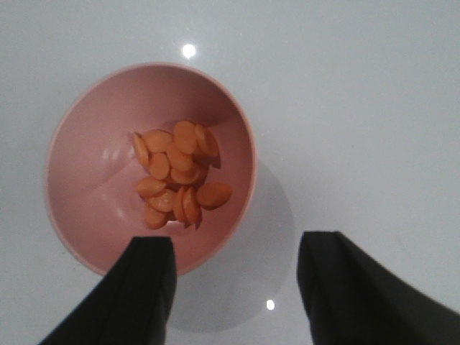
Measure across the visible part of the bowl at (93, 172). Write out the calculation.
Actual size: about 13.6 cm
Edges: (46, 168), (256, 170)
Size in the image = sqrt((256 - 46)^2 + (170 - 168)^2) = 210 px
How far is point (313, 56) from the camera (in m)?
0.282
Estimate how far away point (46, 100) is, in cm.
31.1
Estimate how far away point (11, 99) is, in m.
0.317
